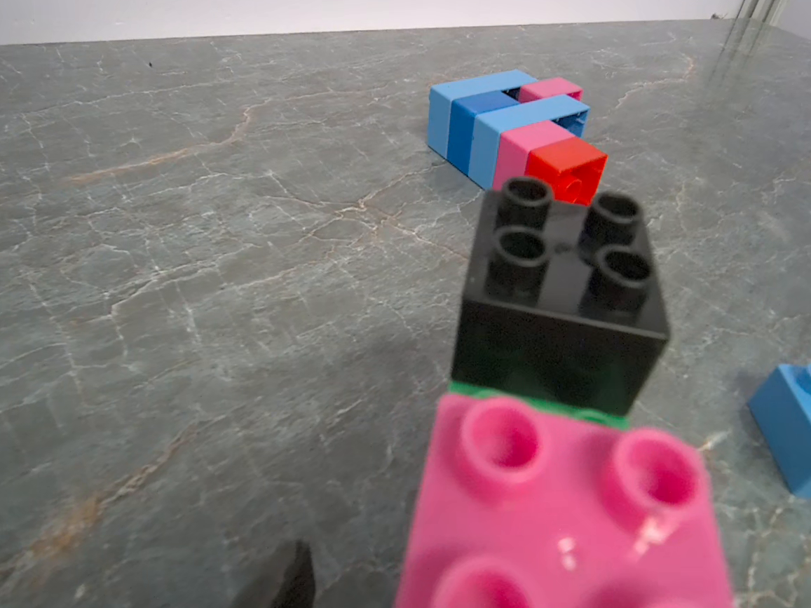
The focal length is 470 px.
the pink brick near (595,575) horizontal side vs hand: right
